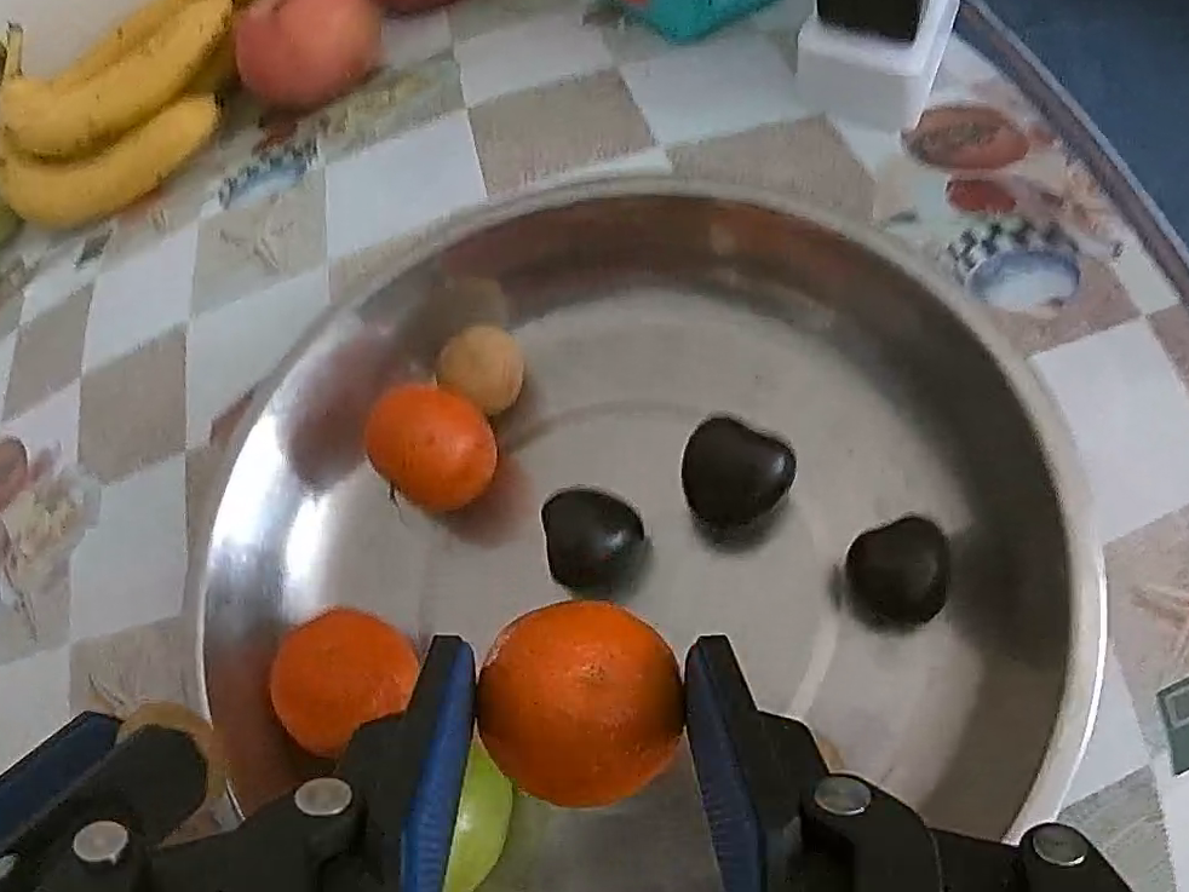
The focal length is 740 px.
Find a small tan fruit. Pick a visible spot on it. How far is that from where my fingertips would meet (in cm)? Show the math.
Where the fingertips would meet: pixel (578, 672), depth ≈ 12.9 cm
Small tan fruit: pixel (480, 369), depth ≈ 20.5 cm
Forward = object depth - fingertip depth = 20.5 - 12.9 = 7.6 cm
Right of the fingertips ≈ -2.7 cm
Down from the fingertips ≈ -6.4 cm
Straight-line distance = √(forward² + right² + down²) = √(7.6² + (-2.7)² + (-6.4)²) = 10.3 cm
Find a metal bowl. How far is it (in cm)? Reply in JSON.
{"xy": [1067, 508], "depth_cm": 14.1}
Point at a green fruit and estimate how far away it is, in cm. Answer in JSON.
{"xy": [482, 826], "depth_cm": 15.1}
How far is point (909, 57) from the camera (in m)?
0.21
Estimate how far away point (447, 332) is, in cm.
22.3
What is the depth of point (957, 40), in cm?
24.9
